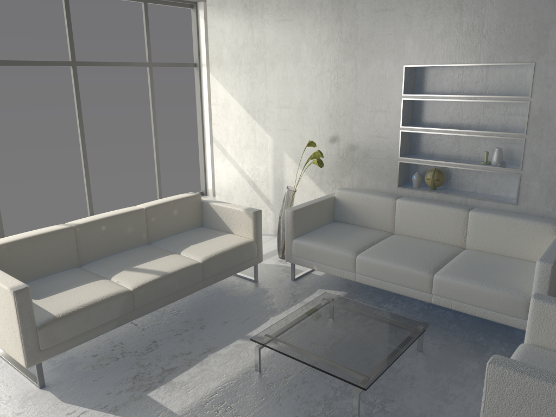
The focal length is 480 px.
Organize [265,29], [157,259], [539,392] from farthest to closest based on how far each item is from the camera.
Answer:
[265,29] > [157,259] > [539,392]

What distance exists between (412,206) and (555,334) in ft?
5.41

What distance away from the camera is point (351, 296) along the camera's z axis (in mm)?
3614

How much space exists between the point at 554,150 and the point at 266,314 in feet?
7.40

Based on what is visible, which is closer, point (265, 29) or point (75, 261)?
point (75, 261)

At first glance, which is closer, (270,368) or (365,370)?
(365,370)

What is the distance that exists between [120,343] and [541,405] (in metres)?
2.33

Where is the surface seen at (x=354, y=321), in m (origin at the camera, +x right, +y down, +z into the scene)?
(0.46, 0.67, 2.87)

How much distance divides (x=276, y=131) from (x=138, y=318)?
7.46ft

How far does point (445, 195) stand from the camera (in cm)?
379

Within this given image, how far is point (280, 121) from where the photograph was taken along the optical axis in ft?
15.3

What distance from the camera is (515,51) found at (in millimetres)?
3271

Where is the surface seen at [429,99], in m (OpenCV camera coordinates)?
(1.16, -0.84, 3.71)

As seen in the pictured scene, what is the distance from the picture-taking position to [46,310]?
2.64 metres

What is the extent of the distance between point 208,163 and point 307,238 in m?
3.15

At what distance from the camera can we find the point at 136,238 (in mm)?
3604

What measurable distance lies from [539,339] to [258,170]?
3239 millimetres

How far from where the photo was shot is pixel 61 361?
111 inches

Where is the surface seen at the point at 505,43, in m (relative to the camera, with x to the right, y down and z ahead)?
(1.56, -1.13, 3.30)

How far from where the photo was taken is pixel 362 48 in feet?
13.0

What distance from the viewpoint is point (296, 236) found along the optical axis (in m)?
3.81

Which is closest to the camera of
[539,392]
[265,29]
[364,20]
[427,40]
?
[539,392]

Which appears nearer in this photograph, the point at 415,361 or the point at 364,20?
the point at 415,361
